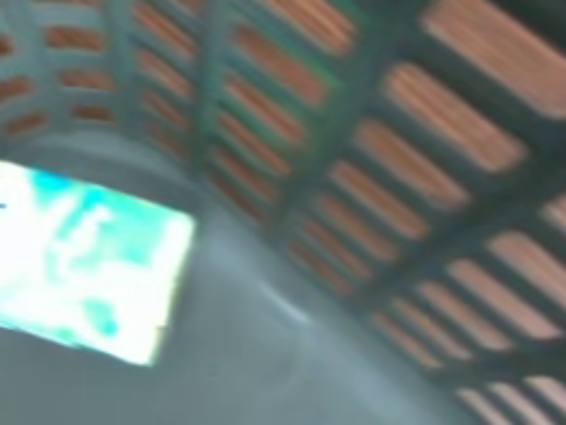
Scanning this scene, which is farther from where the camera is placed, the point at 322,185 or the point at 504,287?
the point at 322,185

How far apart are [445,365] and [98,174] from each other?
0.134 meters

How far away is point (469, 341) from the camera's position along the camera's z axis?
0.652 ft

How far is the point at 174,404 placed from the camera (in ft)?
0.810

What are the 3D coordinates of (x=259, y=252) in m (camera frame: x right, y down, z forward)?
(-0.010, 0.014, 0.254)

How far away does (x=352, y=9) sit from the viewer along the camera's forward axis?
0.121m

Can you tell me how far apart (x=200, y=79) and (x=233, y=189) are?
0.188 ft

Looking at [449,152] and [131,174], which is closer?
[449,152]

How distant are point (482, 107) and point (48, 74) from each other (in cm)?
14.8

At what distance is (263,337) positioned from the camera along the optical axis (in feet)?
0.830

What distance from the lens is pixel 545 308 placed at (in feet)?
0.518

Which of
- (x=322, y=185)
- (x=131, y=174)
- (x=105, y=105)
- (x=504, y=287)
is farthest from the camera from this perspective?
(x=131, y=174)

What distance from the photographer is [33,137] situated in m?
0.244

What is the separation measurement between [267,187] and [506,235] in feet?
0.270

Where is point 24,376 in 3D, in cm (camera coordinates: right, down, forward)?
(-9.4, 6.0, 24.5)

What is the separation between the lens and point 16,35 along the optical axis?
197 mm

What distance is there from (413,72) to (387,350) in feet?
0.466

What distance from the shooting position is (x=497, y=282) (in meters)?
0.164

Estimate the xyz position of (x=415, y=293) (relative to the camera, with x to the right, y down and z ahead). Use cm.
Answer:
(3.4, 2.2, 19.9)

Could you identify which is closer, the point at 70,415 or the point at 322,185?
the point at 322,185

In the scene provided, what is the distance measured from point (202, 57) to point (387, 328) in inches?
4.37

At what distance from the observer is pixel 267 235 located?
0.245 m

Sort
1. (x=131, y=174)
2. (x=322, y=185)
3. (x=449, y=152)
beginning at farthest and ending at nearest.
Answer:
(x=131, y=174), (x=322, y=185), (x=449, y=152)
